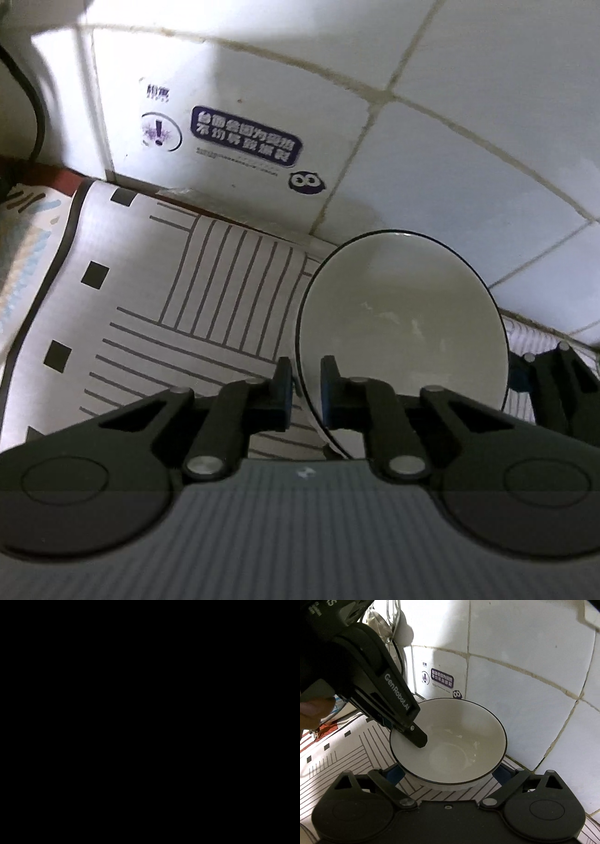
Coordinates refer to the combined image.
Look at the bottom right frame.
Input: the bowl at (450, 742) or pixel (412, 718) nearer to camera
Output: Pixel (412, 718)
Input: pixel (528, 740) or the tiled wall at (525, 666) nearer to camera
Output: The tiled wall at (525, 666)
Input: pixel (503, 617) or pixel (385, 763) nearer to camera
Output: Pixel (503, 617)
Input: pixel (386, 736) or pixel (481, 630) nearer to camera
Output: Pixel (481, 630)
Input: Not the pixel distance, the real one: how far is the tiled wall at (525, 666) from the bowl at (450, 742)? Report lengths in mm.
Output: About 131 millimeters
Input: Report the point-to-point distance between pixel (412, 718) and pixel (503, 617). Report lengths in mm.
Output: About 158 millimeters
